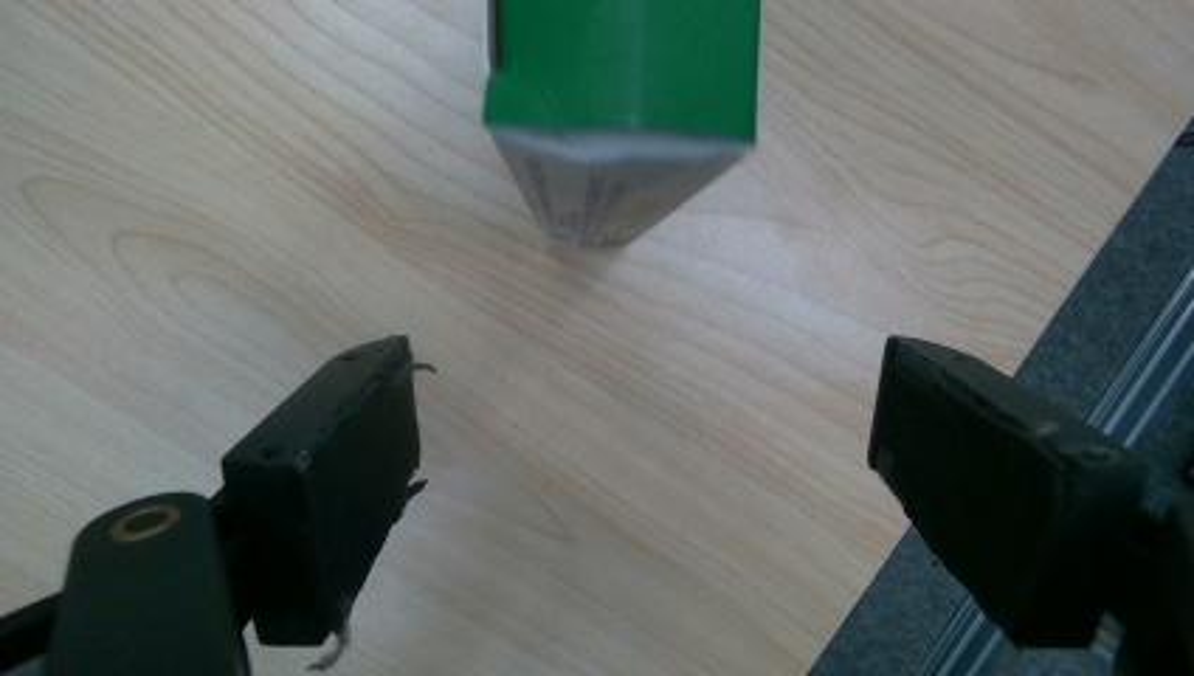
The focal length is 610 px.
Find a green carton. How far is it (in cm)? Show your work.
Location: (623, 77)
Edges: (485, 122), (753, 122)
Span in pixels = 753 - 485 = 268 px
Physical span ≈ 2.6 cm
Depth = focal length · physical span / span in pixels = 610 · 2.6 / 268 = 5.9 cm
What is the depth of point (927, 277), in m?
0.211
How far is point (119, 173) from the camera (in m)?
0.188
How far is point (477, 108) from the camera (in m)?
0.195
